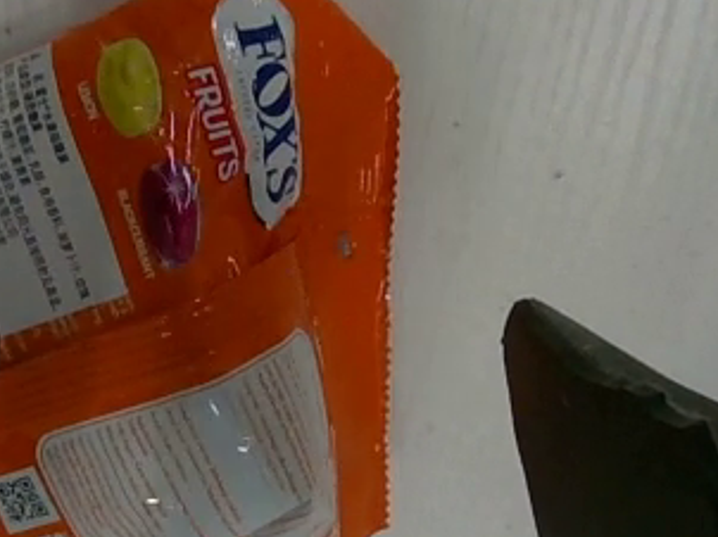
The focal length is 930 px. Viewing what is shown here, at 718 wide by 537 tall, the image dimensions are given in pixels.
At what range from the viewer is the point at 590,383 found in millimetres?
109

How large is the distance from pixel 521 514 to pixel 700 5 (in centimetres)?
14.1

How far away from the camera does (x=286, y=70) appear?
167 millimetres

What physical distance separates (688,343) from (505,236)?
5.9 centimetres

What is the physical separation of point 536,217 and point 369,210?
4.8cm

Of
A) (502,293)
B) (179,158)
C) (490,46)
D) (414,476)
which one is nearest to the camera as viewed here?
(179,158)

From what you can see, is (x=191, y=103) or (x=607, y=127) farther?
(x=607, y=127)

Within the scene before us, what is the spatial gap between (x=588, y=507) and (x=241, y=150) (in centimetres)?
8.5

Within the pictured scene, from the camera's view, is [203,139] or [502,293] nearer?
[203,139]

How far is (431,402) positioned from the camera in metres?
0.24

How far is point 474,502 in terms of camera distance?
0.26 m

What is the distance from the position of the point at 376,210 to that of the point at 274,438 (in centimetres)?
5.2

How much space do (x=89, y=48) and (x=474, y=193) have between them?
9.4 cm

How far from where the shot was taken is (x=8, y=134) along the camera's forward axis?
6.23 inches

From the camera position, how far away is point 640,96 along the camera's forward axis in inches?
8.19

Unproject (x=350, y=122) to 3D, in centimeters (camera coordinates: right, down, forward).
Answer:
(-0.2, -2.8, 18.0)

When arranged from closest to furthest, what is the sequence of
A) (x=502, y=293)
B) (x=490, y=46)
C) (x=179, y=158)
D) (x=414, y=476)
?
(x=179, y=158) < (x=490, y=46) < (x=502, y=293) < (x=414, y=476)

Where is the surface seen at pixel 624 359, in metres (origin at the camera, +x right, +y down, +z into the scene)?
(0.031, 0.011, 0.112)

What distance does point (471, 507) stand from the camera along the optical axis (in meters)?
0.26

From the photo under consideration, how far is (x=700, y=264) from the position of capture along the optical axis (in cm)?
23.1

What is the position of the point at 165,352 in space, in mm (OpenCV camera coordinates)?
(-34, 15, 162)

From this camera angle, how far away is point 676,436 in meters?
0.09

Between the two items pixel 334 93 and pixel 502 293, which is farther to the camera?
pixel 502 293
